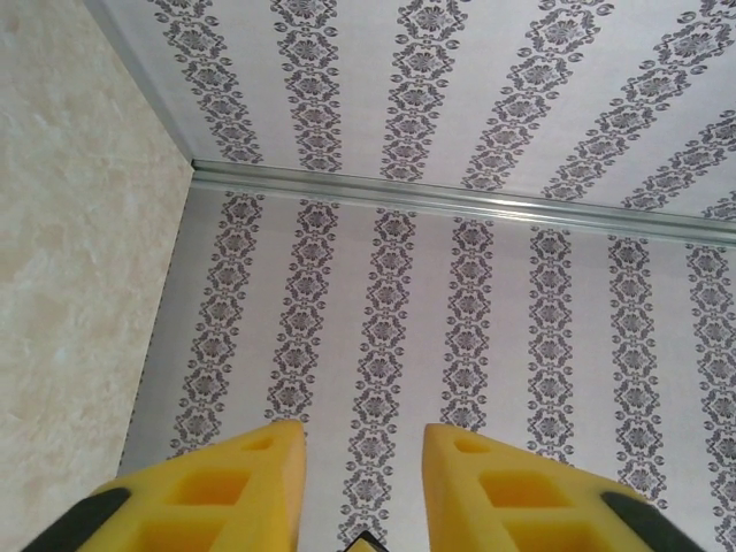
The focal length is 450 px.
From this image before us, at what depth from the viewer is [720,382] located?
712mm

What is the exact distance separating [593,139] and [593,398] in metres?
0.391

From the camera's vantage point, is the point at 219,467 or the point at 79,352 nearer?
the point at 219,467

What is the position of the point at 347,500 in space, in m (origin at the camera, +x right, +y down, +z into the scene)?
(-0.018, 0.323, 0.659)

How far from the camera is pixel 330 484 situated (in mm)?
664

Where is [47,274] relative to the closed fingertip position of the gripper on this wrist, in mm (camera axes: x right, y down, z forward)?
(-298, -40, 331)

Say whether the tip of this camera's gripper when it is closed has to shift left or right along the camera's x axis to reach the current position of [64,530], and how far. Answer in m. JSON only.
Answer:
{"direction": "left", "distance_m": 0.037}

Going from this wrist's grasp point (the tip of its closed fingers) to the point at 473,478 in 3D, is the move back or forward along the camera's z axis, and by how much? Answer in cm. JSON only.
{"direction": "back", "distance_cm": 2.5}

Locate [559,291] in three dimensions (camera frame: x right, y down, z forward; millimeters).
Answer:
(333, 20, 754)

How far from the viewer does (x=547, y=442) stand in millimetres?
686

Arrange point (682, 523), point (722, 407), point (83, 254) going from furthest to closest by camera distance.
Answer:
point (722, 407) → point (682, 523) → point (83, 254)

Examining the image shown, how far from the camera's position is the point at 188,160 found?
0.745 m

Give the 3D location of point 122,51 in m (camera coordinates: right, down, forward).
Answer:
(-0.276, -0.265, 0.518)

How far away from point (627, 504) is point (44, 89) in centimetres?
49.8

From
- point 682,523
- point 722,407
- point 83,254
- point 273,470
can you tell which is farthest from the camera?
point 722,407

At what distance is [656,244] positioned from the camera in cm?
77.9

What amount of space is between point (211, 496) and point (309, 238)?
71.3cm

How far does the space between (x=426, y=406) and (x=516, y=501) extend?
0.650 metres

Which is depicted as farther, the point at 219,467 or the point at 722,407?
the point at 722,407

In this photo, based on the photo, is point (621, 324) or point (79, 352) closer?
point (79, 352)

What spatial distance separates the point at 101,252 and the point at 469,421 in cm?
55.5

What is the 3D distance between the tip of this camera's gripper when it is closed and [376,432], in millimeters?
626

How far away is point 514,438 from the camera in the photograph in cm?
68.7

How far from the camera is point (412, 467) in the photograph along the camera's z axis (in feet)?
2.210

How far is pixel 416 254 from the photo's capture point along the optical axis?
770 mm

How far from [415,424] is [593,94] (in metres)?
0.509

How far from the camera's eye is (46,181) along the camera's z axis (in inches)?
16.10
